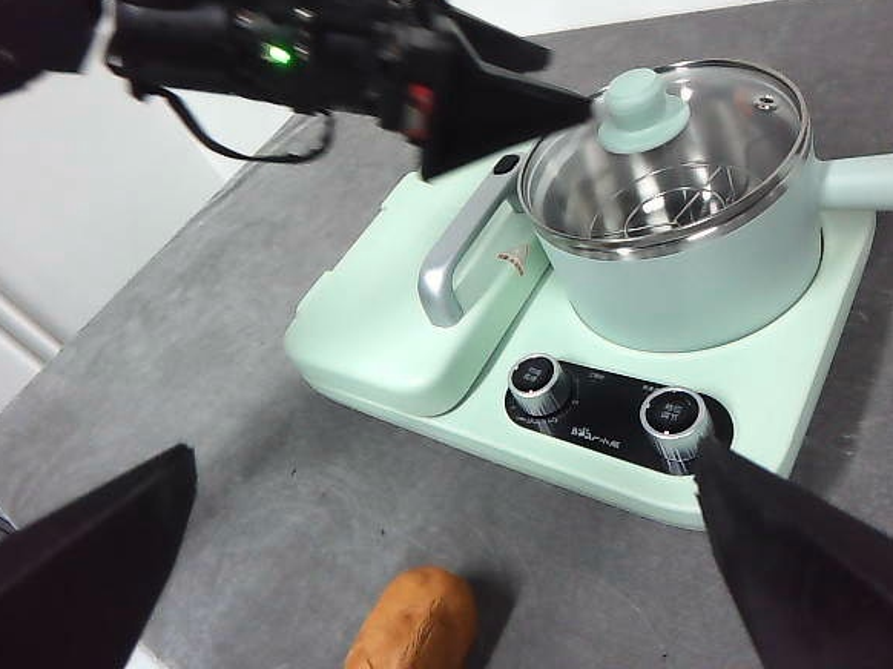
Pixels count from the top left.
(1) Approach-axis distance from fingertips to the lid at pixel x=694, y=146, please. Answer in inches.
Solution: about 12.2 in
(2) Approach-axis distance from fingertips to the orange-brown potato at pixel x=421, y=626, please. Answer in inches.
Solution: about 6.8 in
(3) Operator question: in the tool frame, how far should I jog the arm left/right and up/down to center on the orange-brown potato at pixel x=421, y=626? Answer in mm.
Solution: left 13 mm, down 220 mm
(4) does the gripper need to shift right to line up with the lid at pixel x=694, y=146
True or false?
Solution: true
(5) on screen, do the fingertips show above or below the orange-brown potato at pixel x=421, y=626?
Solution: above
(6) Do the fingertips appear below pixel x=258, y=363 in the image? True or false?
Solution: true
